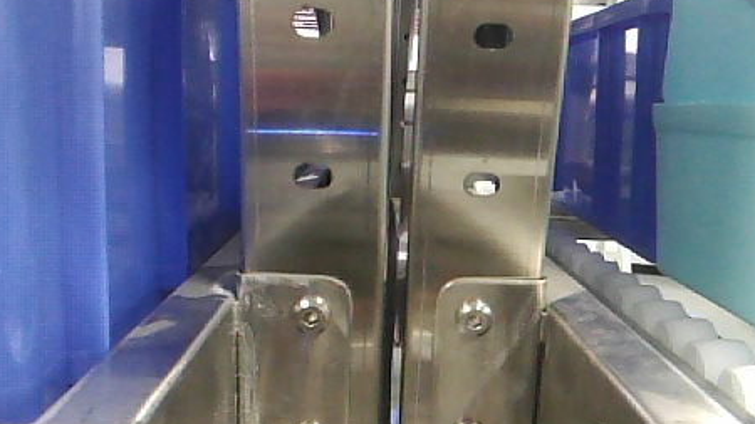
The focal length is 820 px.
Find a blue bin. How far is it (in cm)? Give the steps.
Location: (606, 149)
Edges: (604, 230), (619, 3)
Span in pixels = sqrt((619 - 604)^2 + (230 - 3)^2) = 227 px
Physical span ≈ 15.6 cm
Depth = focal length * physical span / span in pixels = 820 * 15.6 / 227 = 56.4 cm
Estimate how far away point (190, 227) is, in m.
0.36
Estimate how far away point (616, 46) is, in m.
0.57
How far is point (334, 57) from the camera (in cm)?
25.0
